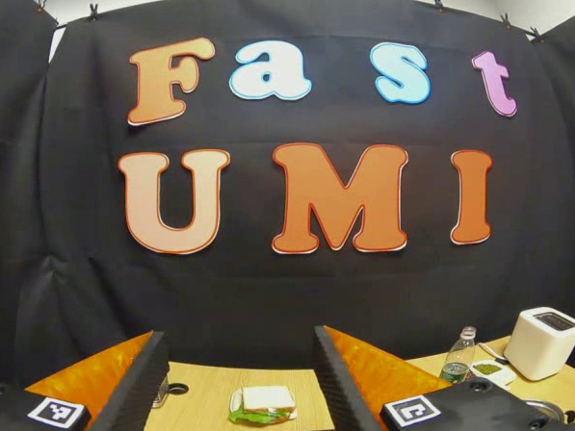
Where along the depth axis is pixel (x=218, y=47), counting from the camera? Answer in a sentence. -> It's roughly 78.3 cm from the lens.
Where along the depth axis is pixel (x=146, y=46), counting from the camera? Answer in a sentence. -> It's roughly 77.2 cm from the lens.
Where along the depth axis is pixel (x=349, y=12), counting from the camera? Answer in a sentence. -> It's roughly 79.6 cm from the lens.
